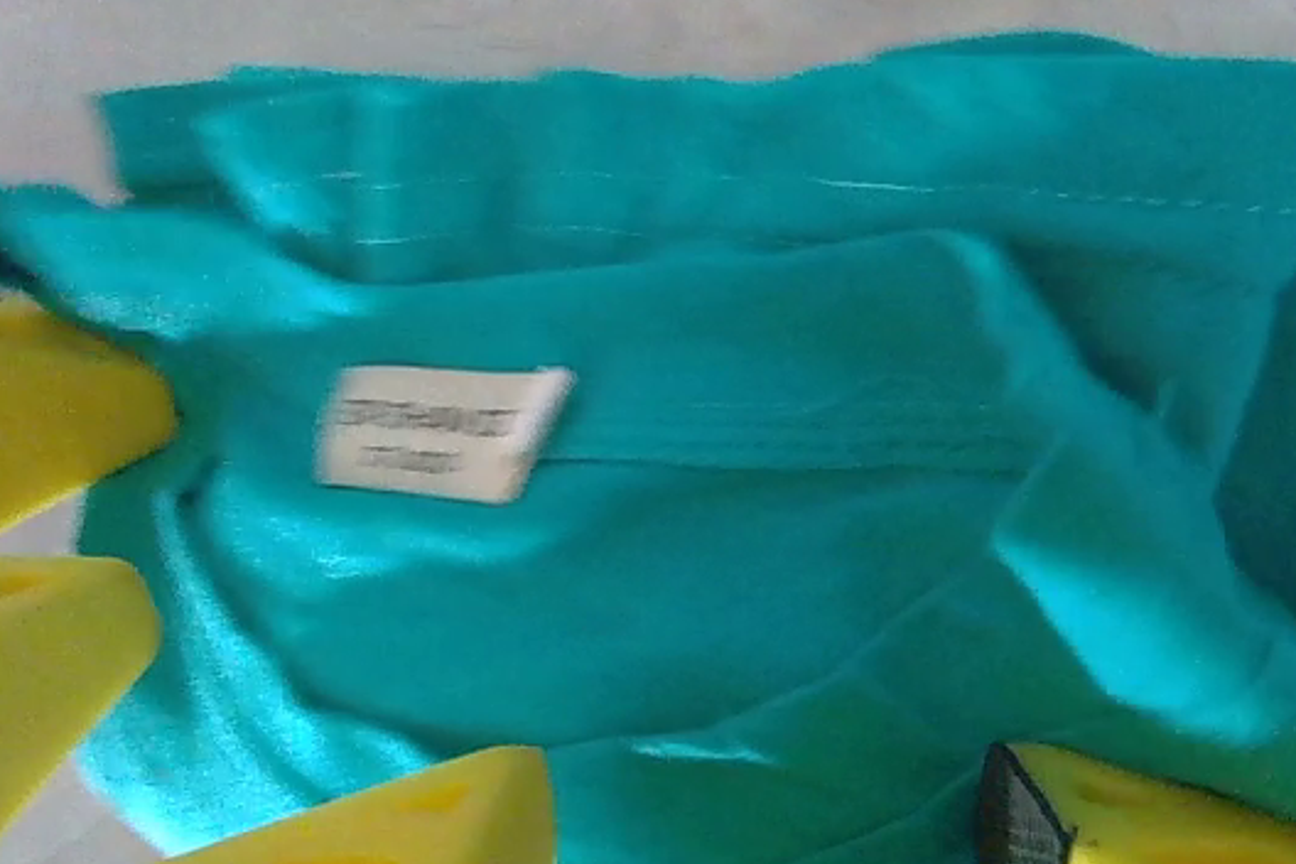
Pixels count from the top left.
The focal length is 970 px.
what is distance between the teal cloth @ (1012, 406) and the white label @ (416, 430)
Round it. roughly 0.07 meters
